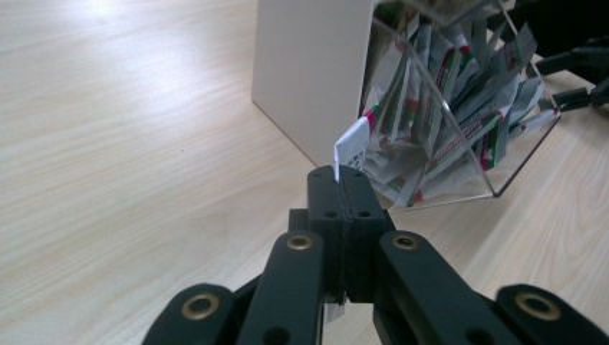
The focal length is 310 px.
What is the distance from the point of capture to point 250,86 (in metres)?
0.297

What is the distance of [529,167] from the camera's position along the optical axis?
0.304 meters

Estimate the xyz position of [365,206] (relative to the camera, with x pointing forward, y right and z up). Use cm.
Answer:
(8.5, 1.7, -0.9)

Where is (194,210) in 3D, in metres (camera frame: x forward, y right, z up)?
(0.204, -0.072, -0.025)

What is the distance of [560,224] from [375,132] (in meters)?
0.196

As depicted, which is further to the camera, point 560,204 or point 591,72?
point 591,72

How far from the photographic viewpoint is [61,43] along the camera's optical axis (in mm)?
279

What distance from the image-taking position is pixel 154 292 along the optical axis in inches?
6.63

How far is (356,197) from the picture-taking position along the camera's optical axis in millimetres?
90

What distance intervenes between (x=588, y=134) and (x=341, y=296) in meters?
0.442

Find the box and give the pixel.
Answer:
(444, 108)

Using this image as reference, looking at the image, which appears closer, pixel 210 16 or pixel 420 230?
pixel 420 230

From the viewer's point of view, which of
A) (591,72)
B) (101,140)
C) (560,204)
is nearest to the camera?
(101,140)

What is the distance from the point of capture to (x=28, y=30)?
0.280 metres

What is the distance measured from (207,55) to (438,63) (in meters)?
0.227

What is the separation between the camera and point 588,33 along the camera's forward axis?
0.573m

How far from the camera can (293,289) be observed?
0.187ft

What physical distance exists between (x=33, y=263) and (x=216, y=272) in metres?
0.095
